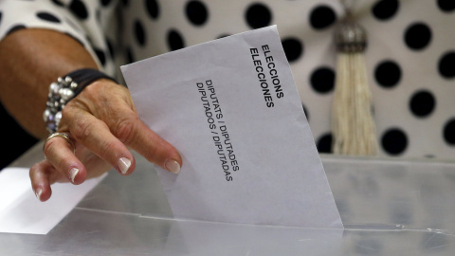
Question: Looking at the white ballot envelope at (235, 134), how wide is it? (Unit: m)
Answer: Roughly 0.110 m.

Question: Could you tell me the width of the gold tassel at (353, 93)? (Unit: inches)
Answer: Roughly 1.3 in.

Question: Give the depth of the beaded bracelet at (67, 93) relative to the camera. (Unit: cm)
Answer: Roughly 61.0 cm.

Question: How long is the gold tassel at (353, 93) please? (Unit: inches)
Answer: Roughly 5.3 in.

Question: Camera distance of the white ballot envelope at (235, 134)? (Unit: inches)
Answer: Roughly 19.7 in.

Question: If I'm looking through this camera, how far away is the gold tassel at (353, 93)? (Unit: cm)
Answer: Roughly 69.9 cm.

